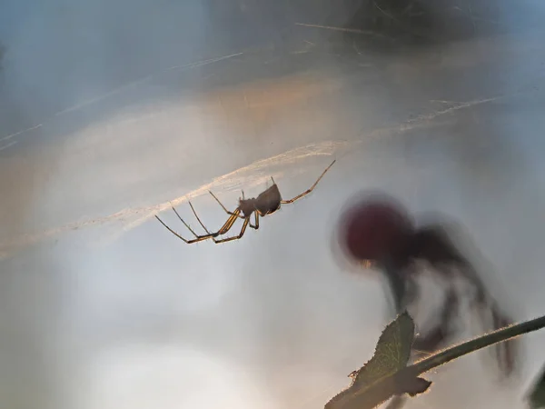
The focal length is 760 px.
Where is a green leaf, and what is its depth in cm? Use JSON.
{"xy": [388, 352], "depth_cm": 9.7}
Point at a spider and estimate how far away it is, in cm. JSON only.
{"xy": [242, 213], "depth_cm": 10.0}
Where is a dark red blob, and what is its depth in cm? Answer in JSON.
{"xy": [373, 228], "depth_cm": 10.1}
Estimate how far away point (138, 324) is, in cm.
10.0
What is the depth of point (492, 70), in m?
0.102
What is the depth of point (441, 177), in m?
0.101
